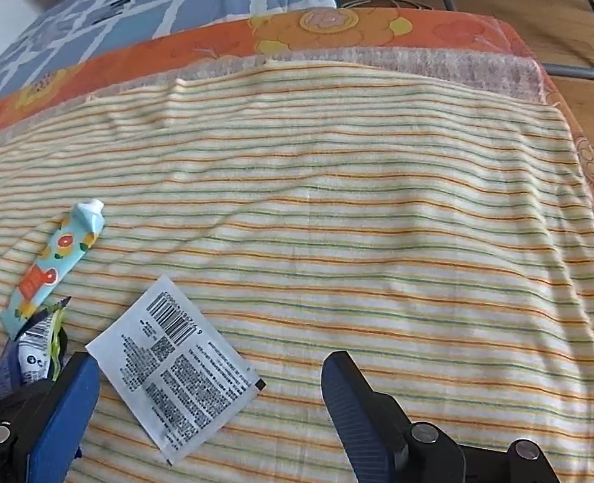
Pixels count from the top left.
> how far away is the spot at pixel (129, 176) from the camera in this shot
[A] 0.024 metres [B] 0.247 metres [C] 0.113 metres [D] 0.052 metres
B
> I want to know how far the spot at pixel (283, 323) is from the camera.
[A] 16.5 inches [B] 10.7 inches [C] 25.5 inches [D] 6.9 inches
D
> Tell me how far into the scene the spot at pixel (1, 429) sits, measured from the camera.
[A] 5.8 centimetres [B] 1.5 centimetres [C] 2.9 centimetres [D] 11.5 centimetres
A
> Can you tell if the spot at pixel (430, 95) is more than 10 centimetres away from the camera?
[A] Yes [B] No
A
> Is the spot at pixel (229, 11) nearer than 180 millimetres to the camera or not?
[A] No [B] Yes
A
